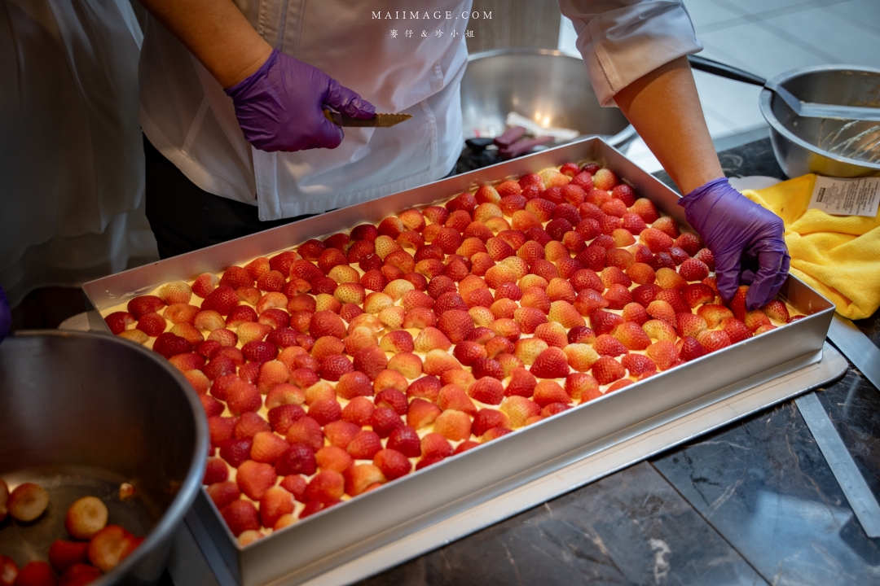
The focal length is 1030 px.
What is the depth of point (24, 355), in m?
0.914
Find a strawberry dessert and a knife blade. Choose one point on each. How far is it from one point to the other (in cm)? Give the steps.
Strawberry dessert: pixel (432, 336), depth ≈ 106.4 cm
Knife blade: pixel (366, 121), depth ≈ 111.9 cm
Offset in the image plane ≈ 24.2 cm
Depth offset = 111.9 − 106.4 = 5.5 cm
Distance = √(offset in the image plane² + depth offset²) = √(24.2² + 5.5²) = 24.8 cm
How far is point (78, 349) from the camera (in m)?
0.914
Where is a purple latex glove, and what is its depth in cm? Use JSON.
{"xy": [292, 106], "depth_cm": 106.9}
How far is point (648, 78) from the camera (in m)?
1.192
